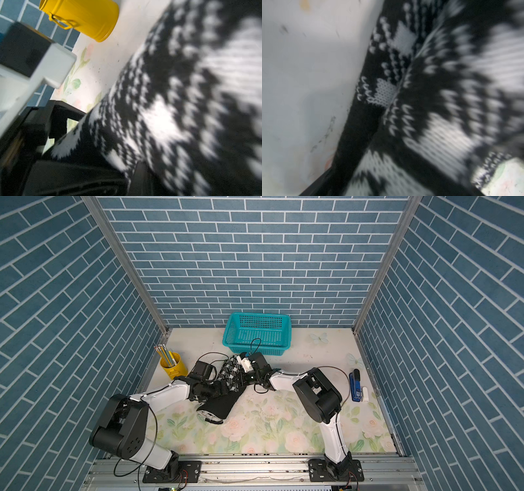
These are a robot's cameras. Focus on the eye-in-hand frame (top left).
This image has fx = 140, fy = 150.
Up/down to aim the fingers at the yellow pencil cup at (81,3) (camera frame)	up
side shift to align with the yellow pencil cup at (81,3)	left: 4.3 inches
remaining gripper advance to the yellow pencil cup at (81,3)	8.6 inches
